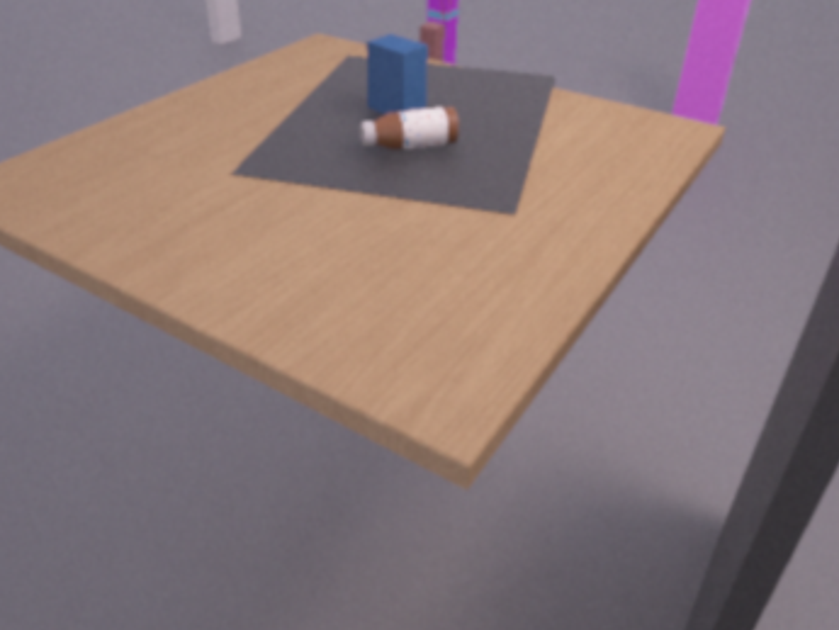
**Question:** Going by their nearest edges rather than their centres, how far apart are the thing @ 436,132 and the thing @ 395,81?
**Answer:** 2 inches

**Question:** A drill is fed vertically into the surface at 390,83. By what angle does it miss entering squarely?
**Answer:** 90°

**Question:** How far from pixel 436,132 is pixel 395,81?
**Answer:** 5 inches

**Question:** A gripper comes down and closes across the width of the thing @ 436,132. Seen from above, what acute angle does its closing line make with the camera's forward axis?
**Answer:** 15°

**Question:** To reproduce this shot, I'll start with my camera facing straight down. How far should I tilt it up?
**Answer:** 52°

